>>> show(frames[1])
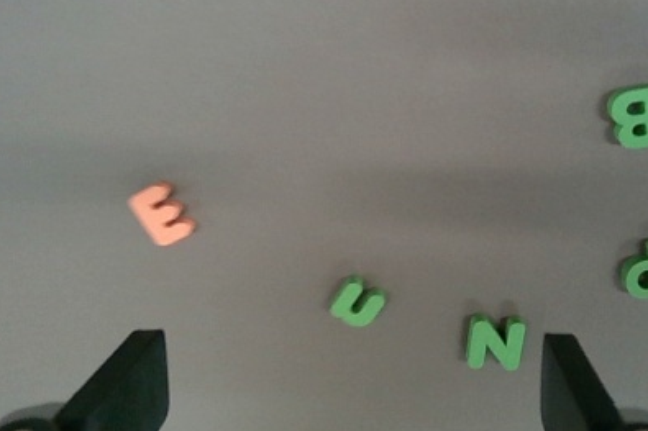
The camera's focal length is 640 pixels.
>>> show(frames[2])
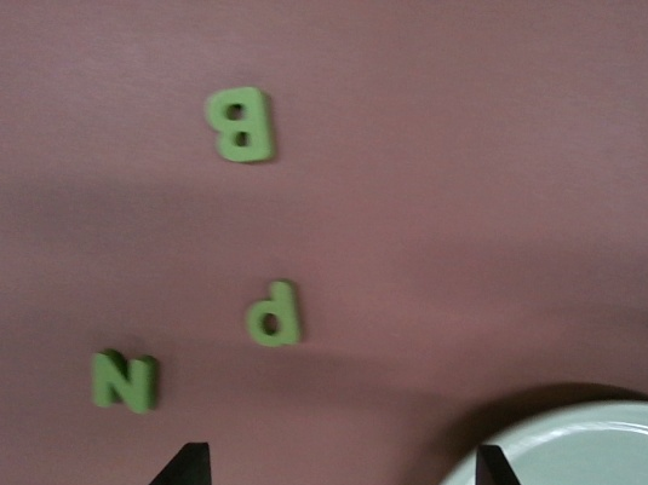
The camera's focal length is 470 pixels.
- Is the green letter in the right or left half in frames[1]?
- Right
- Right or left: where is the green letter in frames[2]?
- Left
